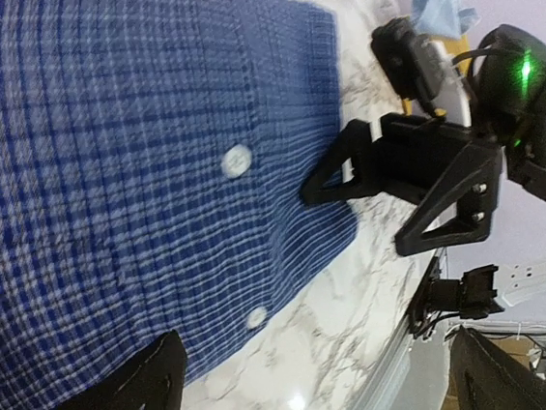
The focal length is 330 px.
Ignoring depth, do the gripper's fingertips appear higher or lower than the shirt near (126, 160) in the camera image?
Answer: Lower
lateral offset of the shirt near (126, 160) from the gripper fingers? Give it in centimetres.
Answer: 6.9 cm left
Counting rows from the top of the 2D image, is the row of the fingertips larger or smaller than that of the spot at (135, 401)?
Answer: Smaller
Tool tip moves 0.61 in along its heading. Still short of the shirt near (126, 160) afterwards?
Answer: Yes
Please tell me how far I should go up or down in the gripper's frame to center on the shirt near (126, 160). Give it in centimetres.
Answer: 5.2 cm up
